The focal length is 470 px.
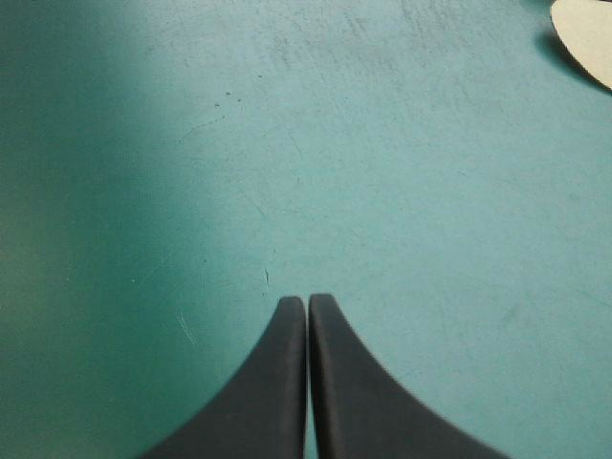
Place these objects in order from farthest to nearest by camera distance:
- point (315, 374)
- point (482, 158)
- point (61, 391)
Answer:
point (482, 158)
point (61, 391)
point (315, 374)

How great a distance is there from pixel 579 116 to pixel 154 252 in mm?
278

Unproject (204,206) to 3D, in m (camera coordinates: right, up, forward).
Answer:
(-0.054, 0.000, 0.260)

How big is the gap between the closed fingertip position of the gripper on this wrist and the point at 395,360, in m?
0.125

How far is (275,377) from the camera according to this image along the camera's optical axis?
80mm

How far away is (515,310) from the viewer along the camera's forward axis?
9.67 inches

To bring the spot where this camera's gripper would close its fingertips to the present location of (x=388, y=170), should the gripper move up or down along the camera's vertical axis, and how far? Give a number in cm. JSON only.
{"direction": "up", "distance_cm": 5.3}

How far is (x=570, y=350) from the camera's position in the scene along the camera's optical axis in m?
0.237

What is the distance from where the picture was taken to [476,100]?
311mm

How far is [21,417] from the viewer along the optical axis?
0.205 m

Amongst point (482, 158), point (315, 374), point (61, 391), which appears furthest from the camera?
point (482, 158)

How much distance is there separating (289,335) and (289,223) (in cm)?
16.6

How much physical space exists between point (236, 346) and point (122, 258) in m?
0.074

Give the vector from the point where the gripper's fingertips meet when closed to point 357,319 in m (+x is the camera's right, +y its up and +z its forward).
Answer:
(0.026, -0.025, 0.117)

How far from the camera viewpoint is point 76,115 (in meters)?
0.284

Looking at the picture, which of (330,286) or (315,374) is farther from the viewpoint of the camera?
(330,286)

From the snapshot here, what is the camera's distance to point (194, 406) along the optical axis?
21.2cm

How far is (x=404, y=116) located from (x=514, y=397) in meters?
0.170

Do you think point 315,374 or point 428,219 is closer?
point 315,374

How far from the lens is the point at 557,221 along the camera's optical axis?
0.273m

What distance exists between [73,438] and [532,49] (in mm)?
361

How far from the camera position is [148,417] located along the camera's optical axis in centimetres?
20.9

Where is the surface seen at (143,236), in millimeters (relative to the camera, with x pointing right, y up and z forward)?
(-83, -16, 249)

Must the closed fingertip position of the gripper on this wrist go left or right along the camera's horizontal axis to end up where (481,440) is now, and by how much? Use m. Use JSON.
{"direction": "right", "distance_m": 0.079}

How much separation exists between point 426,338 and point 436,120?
0.459ft

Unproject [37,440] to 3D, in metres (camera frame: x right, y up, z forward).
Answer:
(-0.112, -0.099, 0.202)
